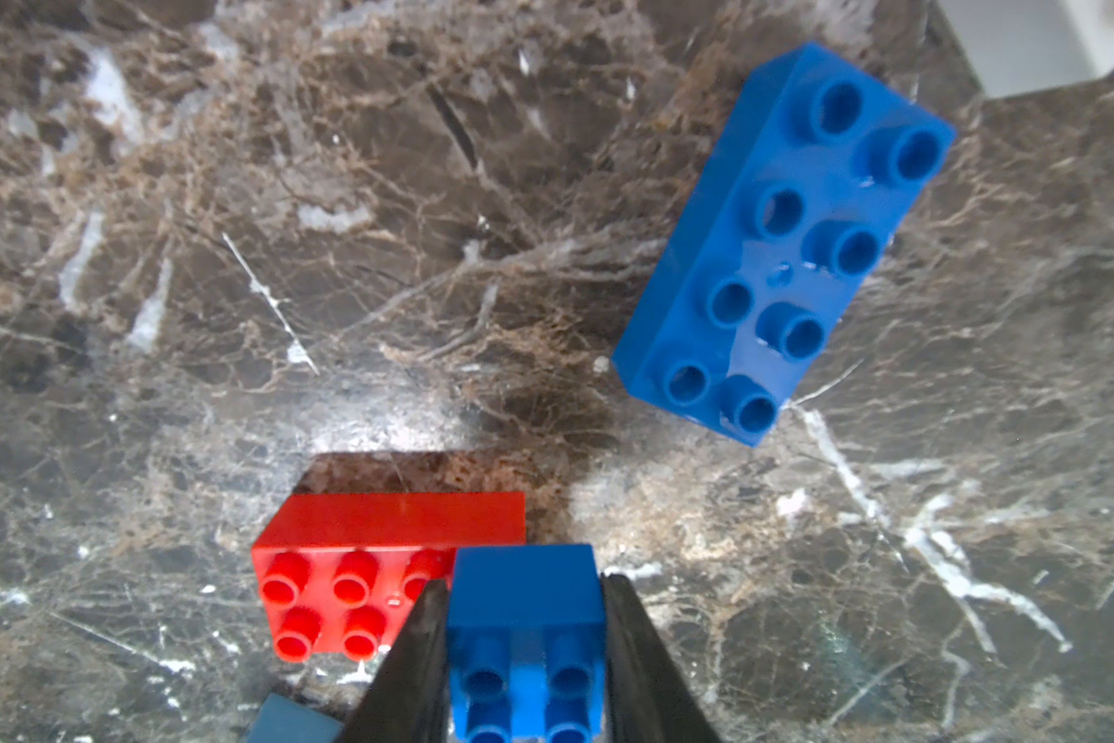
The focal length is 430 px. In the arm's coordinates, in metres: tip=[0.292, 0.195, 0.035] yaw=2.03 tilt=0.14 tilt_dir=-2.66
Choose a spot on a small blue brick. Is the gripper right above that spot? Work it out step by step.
Small blue brick: pixel (526, 584)
Spot straight below the gripper: (529, 601)
Offset right in the picture ≈ -0.001 m
Offset up in the picture ≈ 0.009 m
Picture right, in the arm's axes = (cos(yaw), sin(yaw)) = (cos(2.03), sin(2.03)) = (-0.443, 0.896)
Picture up, in the arm's axes = (-sin(yaw), cos(yaw)) = (-0.896, -0.443)
Move = offset right × picture right + offset up × picture up = -0.001 × (-0.443, 0.896) + 0.009 × (-0.896, -0.443) = (-0.008, -0.005) m
Goal = tip + move = (0.292, 0.195) + (-0.008, -0.005) = (0.284, 0.190) m
Length of the move = √((-0.008)² + (-0.005)²) = 0.009 m
Lined up (within 0.02 m)? 0.009 < 0.02, so yes
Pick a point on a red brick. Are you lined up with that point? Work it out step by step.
Red brick: pixel (378, 534)
Spot straight below the gripper: (529, 601)
Offset right in the picture ≈ -0.037 m
Offset up in the picture ≈ 0.007 m
Picture right, in the arm's axes = (cos(yaw), sin(yaw)) = (cos(2.03), sin(2.03)) = (-0.443, 0.896)
Picture up, in the arm's axes = (-sin(yaw), cos(yaw)) = (-0.896, -0.443)
Move = offset right × picture right + offset up × picture up = -0.037 × (-0.443, 0.896) + 0.007 × (-0.896, -0.443) = (0.010, -0.036) m
Goal = tip + move = (0.292, 0.195) + (0.010, -0.036) = (0.302, 0.159) m
Length of the move = √(0.010² + (-0.036)²) = 0.037 m
Lined up (within 0.02 m)? 0.037 ≥ 0.02, so no
